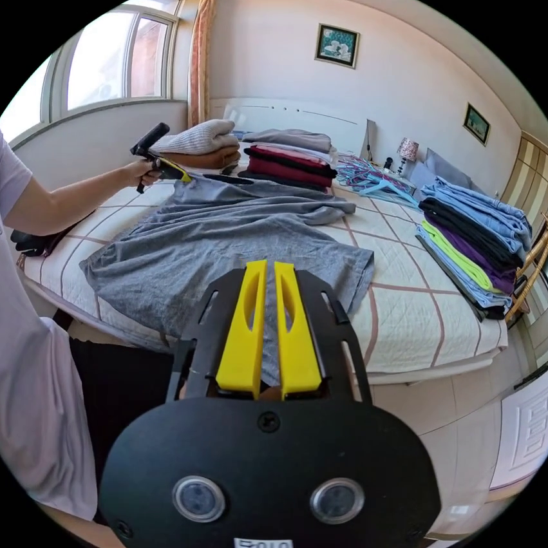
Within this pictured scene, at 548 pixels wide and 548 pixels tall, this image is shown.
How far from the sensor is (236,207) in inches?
17.02

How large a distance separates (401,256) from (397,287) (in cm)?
13.3

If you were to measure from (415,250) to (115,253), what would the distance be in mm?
779

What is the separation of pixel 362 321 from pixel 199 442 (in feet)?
0.967

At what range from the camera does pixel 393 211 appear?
25.20 inches

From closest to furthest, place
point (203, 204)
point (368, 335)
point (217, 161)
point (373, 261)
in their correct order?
point (368, 335), point (373, 261), point (203, 204), point (217, 161)

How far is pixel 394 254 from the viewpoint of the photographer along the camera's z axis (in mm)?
405

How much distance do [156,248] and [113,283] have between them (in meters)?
0.114

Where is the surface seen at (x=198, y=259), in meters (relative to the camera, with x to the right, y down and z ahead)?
(-0.137, -0.028, 0.311)

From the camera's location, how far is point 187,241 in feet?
1.131

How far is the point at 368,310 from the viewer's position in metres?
0.285

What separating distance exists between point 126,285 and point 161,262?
0.262 feet

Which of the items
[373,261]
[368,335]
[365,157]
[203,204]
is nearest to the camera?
[368,335]

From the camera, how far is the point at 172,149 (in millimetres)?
535

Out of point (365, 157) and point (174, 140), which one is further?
point (365, 157)

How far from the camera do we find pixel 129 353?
226 mm

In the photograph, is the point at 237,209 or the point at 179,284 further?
the point at 237,209

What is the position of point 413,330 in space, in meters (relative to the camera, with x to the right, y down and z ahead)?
(0.260, 0.101, 0.269)

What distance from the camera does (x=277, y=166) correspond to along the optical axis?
565 millimetres

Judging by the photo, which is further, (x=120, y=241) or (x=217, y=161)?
(x=217, y=161)

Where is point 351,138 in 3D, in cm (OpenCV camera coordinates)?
(86.1, -152.1, 160.7)

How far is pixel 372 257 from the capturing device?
0.351 metres

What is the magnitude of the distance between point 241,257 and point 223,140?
23.30 inches
